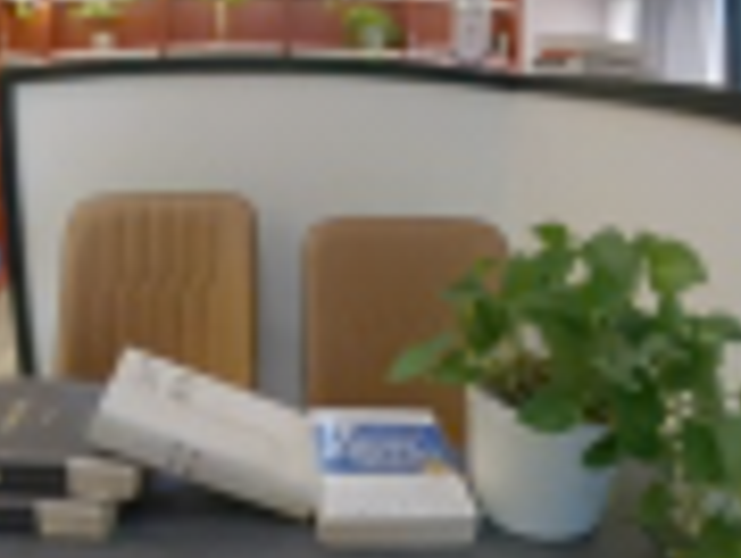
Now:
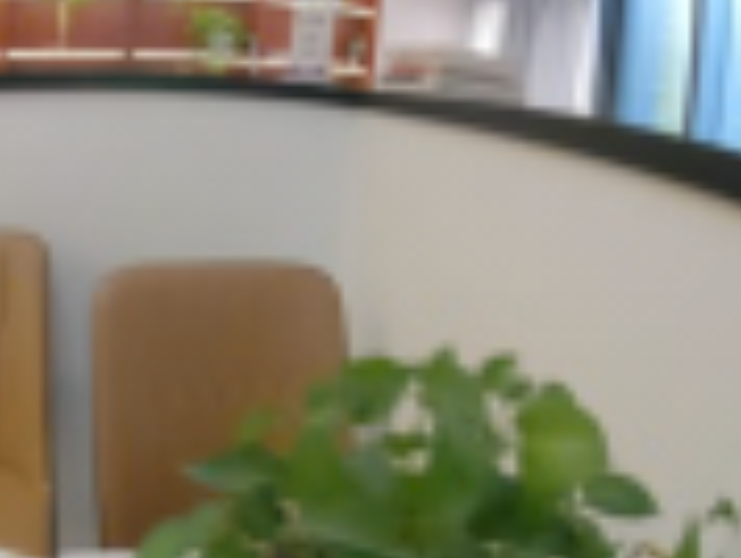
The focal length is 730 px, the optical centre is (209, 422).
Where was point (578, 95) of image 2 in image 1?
[710, 77]
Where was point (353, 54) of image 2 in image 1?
[501, 44]
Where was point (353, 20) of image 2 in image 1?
[497, 13]
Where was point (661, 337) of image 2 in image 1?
out of view
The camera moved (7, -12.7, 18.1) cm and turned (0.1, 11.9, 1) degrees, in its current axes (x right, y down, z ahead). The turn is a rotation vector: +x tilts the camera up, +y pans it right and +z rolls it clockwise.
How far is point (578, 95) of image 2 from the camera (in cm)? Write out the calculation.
Match in image 1: (710, 77)
Lens distortion: too large to triangulate
Depth by eye ≈ 306.5 cm
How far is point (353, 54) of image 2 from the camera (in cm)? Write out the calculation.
Match in image 1: (501, 44)
Lens distortion: too large to triangulate
Depth by eye ≈ 420.6 cm
